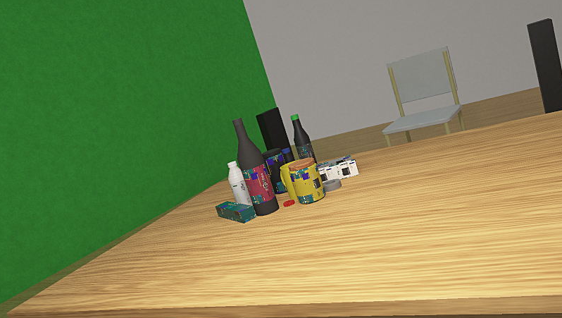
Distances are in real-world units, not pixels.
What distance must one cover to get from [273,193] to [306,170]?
0.138 m

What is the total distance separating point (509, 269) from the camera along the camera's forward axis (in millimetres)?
660

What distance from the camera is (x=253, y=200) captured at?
1.342m

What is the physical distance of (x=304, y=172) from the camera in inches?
50.58

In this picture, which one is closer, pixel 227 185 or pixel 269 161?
pixel 269 161

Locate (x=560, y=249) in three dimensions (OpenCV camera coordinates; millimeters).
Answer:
(425, 138, 667)

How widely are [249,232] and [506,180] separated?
2.166 feet

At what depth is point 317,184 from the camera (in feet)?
4.272

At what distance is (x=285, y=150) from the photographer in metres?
1.594

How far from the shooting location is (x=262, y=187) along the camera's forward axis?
1325 millimetres

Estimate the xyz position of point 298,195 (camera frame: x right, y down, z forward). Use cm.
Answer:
(5.4, 10.9, 131.5)

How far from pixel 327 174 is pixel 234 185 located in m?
0.314

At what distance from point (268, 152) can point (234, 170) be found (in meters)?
0.136

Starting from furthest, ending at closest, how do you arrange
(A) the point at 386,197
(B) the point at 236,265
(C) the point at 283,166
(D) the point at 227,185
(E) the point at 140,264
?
1. (D) the point at 227,185
2. (C) the point at 283,166
3. (E) the point at 140,264
4. (A) the point at 386,197
5. (B) the point at 236,265

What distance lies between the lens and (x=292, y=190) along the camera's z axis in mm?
1402

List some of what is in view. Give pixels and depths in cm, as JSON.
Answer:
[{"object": "bottle", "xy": [238, 185], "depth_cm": 147.0}, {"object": "box", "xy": [236, 211], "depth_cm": 134.4}, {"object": "jar", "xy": [306, 180], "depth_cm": 128.9}]

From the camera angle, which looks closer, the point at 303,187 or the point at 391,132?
the point at 303,187

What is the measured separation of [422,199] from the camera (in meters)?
1.050
